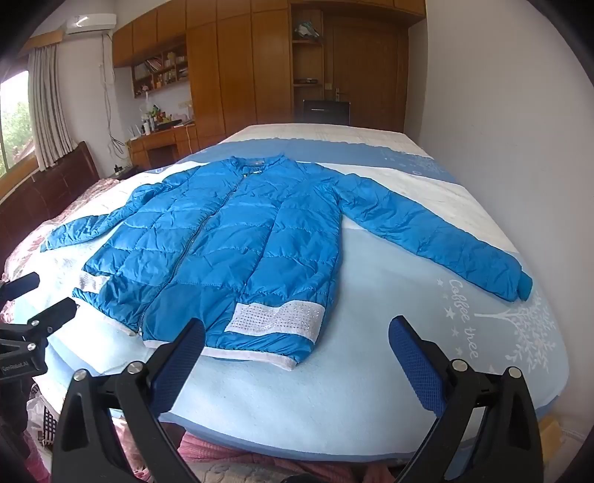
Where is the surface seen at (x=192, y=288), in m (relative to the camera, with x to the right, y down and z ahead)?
(-0.123, 0.043, 0.253)

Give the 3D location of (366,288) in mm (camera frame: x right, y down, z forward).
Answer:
(92, 48, 289)

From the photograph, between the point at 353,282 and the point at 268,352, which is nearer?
the point at 268,352

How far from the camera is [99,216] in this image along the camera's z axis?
480 mm

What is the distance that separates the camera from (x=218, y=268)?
27.6 cm

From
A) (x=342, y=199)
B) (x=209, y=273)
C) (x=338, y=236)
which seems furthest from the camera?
(x=342, y=199)

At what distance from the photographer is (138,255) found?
12.34 inches

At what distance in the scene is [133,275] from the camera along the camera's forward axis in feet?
0.92

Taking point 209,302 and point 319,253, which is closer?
point 209,302

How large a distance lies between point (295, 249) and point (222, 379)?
0.603 ft

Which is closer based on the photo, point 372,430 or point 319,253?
point 372,430

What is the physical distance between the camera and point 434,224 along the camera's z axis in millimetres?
360

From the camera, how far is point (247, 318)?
226 mm

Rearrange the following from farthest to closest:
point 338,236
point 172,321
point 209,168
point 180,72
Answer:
point 180,72 → point 209,168 → point 338,236 → point 172,321

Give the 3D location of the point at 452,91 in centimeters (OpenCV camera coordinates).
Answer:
(115.3, -118.6, 109.3)

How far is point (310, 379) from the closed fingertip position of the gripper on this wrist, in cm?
11.5

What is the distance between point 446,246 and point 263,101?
2.18 m

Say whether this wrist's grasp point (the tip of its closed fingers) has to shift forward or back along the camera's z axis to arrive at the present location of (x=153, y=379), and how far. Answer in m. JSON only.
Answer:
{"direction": "back", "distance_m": 0.073}

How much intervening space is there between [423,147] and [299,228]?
213.2 cm

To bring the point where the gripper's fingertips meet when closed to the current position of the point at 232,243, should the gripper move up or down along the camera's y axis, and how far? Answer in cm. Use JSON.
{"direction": "up", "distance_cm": 4.9}

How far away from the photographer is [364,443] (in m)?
0.15

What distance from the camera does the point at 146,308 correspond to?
0.779 ft

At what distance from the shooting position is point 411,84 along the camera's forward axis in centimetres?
181.3

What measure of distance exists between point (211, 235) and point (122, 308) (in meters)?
0.17

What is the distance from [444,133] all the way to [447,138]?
2.62 inches

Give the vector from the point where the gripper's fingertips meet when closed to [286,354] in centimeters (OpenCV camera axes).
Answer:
(-1.0, 6.0, 7.3)

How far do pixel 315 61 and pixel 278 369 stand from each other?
2535 mm
